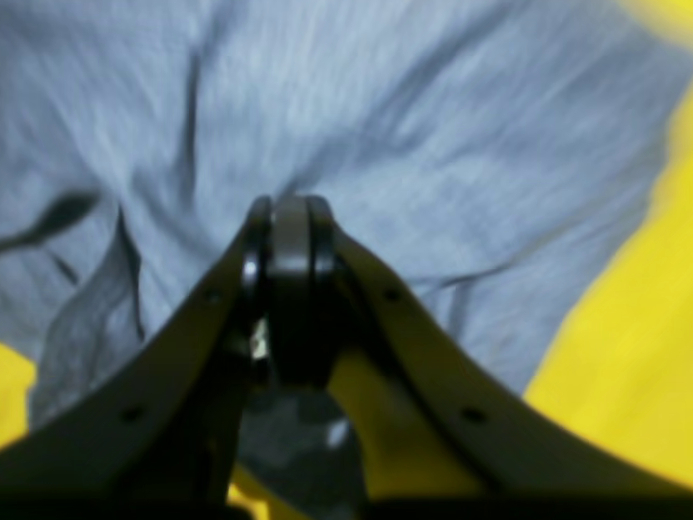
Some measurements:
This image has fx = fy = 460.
Operator: What's the distance from my viewpoint to the spot at pixel (x=15, y=164)?
(A) 25 centimetres
(B) 16 centimetres
Robot: (B) 16 centimetres
Operator: Find the distance between the grey cloth at (x=363, y=73) and the camera.
(A) 32 centimetres
(B) 18 centimetres
Robot: (B) 18 centimetres
Operator: Tell me how far into the scene the spot at pixel (x=422, y=392) sits, measured from the camera.
(A) 2 centimetres
(B) 10 centimetres
(C) 6 centimetres
(D) 4 centimetres
Robot: (C) 6 centimetres
Operator: How much distance lies between the grey cloth at (x=363, y=73) and the spot at pixel (x=15, y=164), point to point?
(A) 14 centimetres
(B) 23 centimetres
Robot: (A) 14 centimetres
Operator: Estimate the distance between the camera and the spot at pixel (x=487, y=210).
(A) 18 centimetres
(B) 77 centimetres
(C) 38 centimetres
Robot: (A) 18 centimetres
